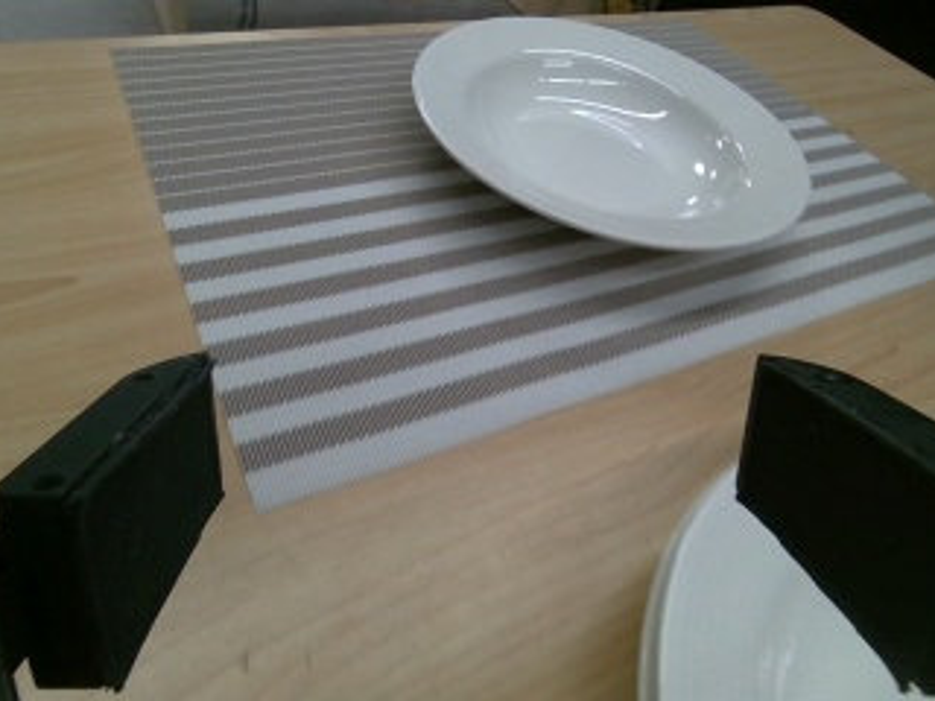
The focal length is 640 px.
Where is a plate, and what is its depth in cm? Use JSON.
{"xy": [597, 127], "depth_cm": 37.3}
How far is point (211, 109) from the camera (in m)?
0.34
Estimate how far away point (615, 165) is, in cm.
35.2
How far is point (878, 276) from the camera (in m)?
0.34
